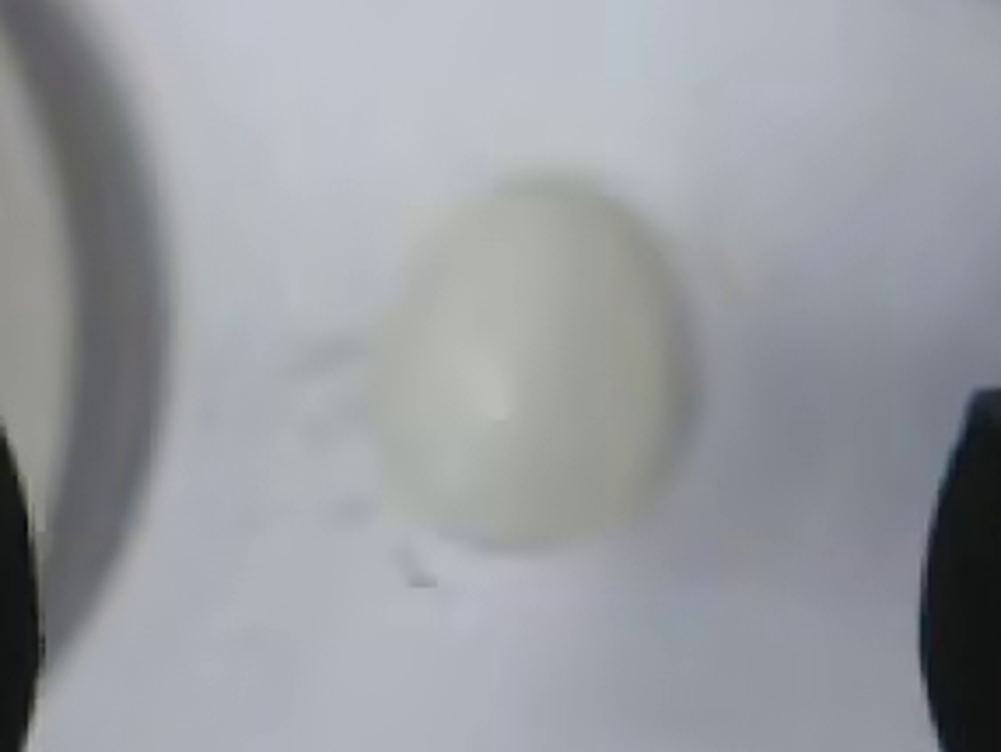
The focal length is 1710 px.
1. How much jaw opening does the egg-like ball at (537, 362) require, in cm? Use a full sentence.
The egg-like ball at (537, 362) is roughly 5.7 cm across.
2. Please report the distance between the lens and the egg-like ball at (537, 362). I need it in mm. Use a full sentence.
The egg-like ball at (537, 362) appears at a camera distance of 306 mm.
